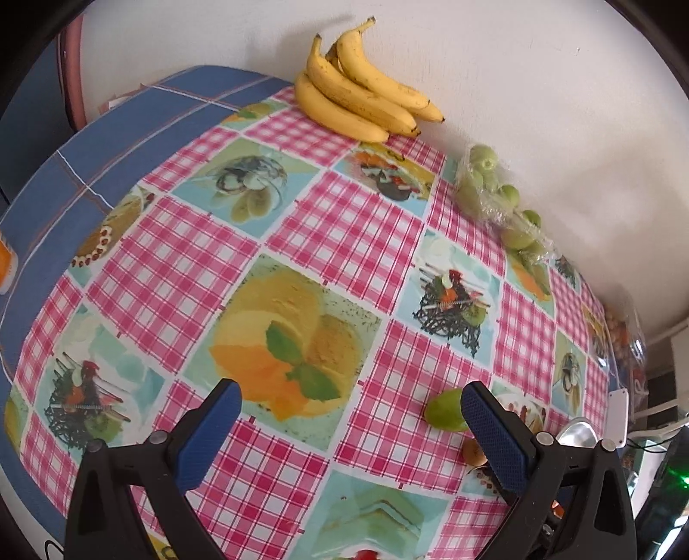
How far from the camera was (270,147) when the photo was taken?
259mm

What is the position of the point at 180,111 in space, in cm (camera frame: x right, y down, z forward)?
(-24.9, -28.3, 25.2)

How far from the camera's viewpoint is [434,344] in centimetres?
22.5

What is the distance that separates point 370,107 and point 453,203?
171 mm

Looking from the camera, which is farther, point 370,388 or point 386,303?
point 386,303

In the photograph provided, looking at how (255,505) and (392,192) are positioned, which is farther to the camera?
(392,192)

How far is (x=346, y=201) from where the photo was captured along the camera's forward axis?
257 millimetres

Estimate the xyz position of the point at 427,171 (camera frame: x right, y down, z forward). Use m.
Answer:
(0.112, -0.189, 0.336)

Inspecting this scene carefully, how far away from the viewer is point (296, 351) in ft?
0.615

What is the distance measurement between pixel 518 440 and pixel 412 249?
0.220m

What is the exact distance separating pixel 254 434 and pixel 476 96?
490 mm

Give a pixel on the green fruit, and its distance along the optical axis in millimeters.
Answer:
(444,409), 179 millimeters

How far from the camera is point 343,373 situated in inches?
7.57

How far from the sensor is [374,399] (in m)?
0.192

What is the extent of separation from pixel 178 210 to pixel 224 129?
0.478 feet

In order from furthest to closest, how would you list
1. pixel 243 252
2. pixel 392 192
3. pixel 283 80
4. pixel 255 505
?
pixel 283 80 → pixel 392 192 → pixel 243 252 → pixel 255 505

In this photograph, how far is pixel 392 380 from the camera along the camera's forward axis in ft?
0.662

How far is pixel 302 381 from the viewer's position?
18.1cm
